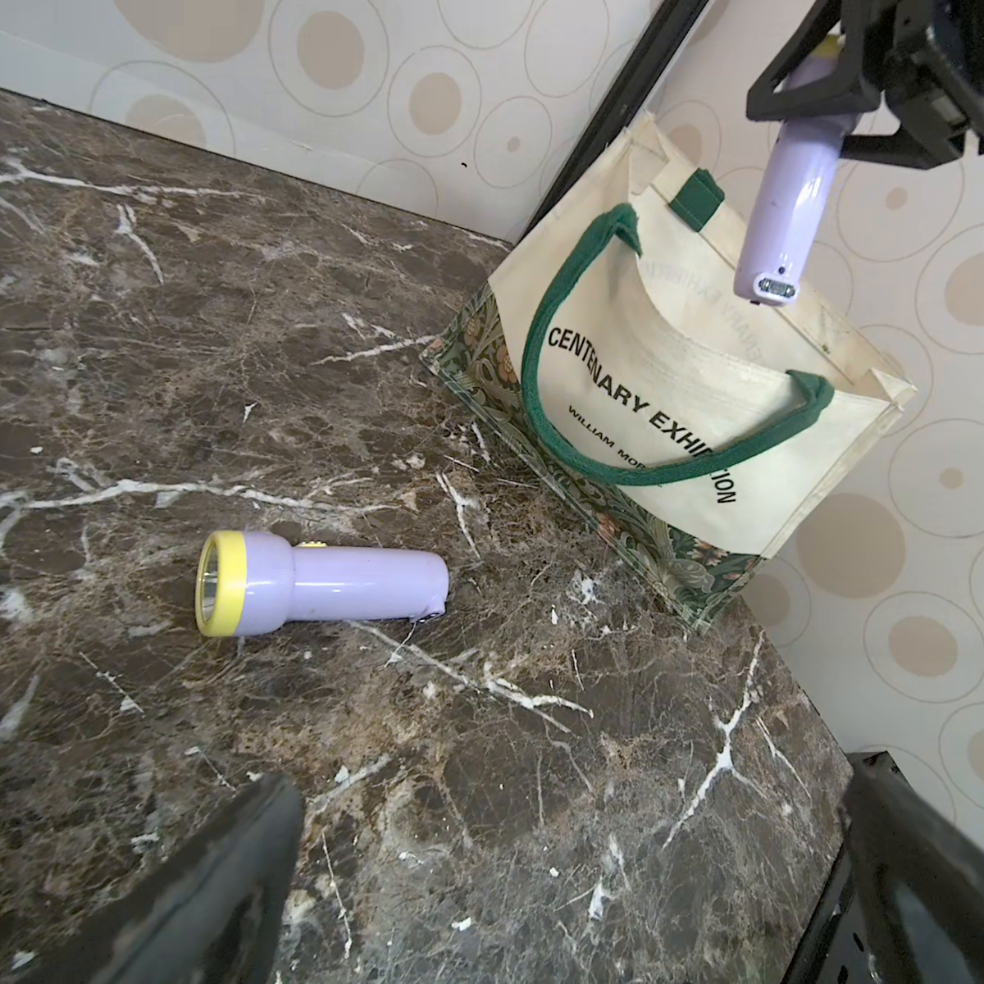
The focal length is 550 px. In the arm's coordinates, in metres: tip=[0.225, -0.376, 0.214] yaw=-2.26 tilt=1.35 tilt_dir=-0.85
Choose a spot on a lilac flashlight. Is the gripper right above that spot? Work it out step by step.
Lilac flashlight: at (791, 195)
Where the gripper would land: (249, 979)
Error right in the image ≈ 0.084 m
Error up in the image ≈ 0.270 m
Image right, in the arm's axes = (cos(yaw), sin(yaw)) = (cos(-2.26), sin(-2.26)) = (-0.636, -0.772)
Image up, in the arm's axes = (-sin(yaw), cos(yaw)) = (0.772, -0.636)
Move = error right · image right + error up · image up = 0.084 · (-0.636, -0.772) + 0.270 · (0.772, -0.636) = (0.155, -0.237) m
New position = tip + move = (0.225, -0.376) + (0.155, -0.237) = (0.380, -0.613) m
Distance to move = √(0.155² + (-0.237)²) = 0.283 m
Lined up (within 0.02 m)? 0.283 ≥ 0.02, so no
